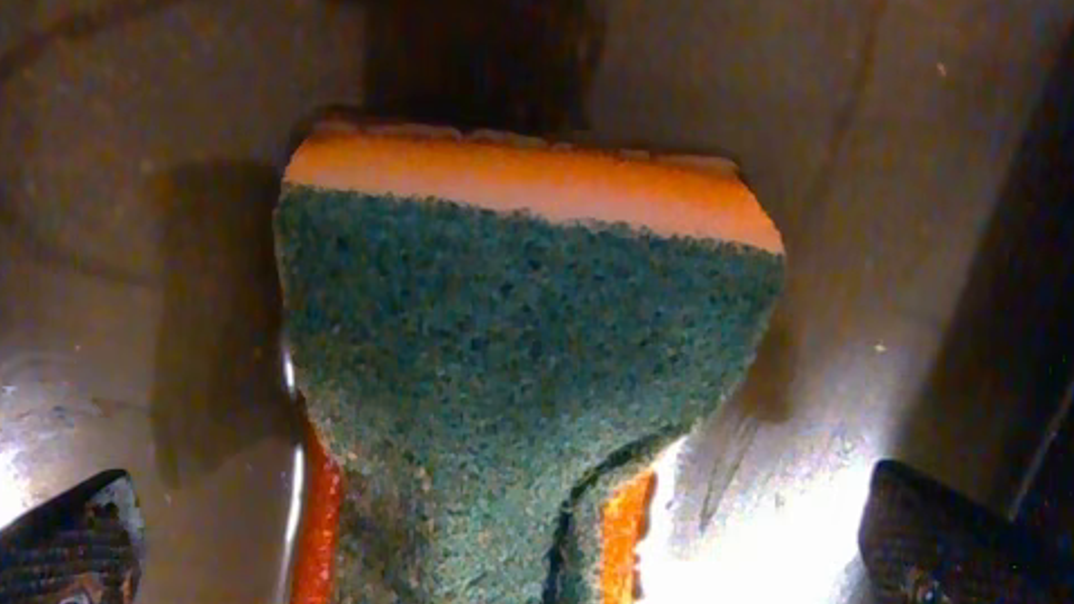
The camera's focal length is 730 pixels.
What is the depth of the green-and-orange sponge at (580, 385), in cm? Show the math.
Real size ≈ 5.0 cm
Opposite edges: (293, 385), (738, 385)
Size in the image = 738 - 293 = 445 px
Distance = focal length · real size / size in the image = 730 · 5.0 / 445 = 8.2 cm
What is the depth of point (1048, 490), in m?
0.109
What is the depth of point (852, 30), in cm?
9.4
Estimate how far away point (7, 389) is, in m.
0.102
